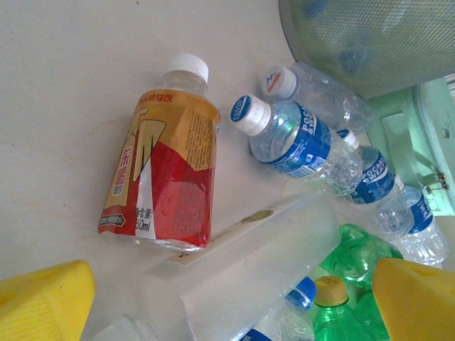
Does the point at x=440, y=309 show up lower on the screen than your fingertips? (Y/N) Y
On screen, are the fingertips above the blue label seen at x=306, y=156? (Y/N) N
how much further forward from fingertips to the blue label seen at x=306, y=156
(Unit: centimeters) 15.5cm
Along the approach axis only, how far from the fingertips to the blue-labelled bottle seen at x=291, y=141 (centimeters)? 15.1cm
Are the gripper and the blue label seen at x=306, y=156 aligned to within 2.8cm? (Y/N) N
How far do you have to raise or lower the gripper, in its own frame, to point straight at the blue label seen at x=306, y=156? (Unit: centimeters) Down 2.3cm
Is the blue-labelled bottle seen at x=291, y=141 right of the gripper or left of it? Right
